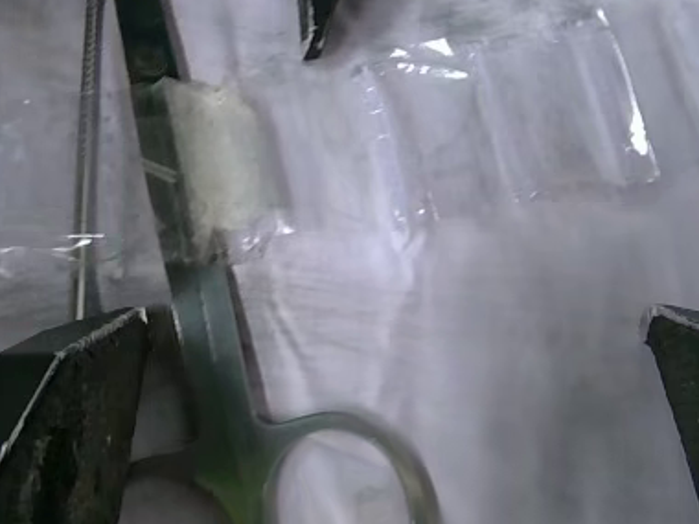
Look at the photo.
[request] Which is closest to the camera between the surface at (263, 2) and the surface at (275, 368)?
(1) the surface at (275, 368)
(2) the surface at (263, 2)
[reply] 1
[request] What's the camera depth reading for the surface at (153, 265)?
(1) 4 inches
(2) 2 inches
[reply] 1
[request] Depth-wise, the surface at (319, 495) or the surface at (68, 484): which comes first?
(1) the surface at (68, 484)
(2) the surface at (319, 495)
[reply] 1
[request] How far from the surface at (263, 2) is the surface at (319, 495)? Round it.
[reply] 3 inches.
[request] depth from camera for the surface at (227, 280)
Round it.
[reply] 4 inches.
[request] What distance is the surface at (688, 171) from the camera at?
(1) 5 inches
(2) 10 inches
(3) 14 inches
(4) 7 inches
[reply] 1
